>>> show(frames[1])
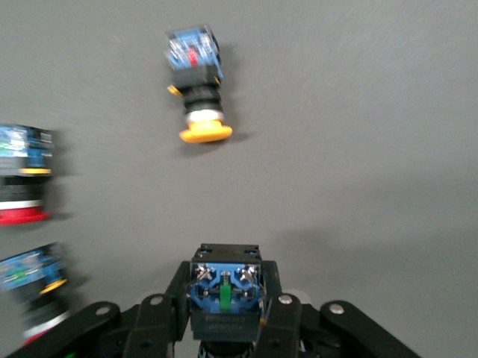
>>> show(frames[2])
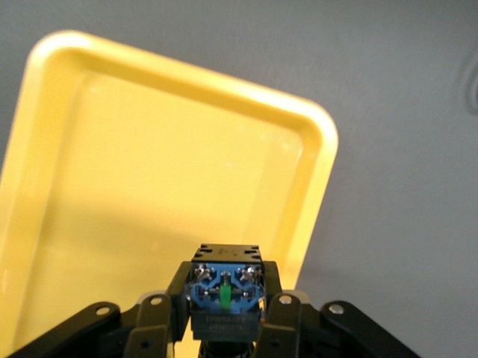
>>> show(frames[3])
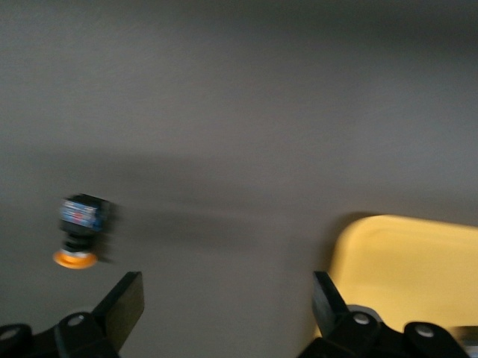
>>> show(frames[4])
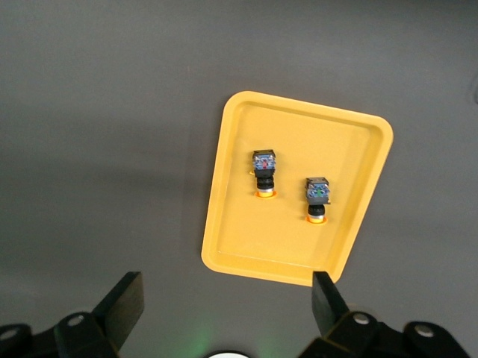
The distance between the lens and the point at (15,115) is 472 mm.
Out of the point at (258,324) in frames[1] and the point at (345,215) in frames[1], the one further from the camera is the point at (345,215) in frames[1].
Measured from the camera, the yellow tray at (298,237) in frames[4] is 545 mm away.
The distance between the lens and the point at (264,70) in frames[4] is 439 mm.
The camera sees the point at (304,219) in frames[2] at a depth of 250 mm.
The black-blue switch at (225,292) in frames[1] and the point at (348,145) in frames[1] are 160 mm apart.
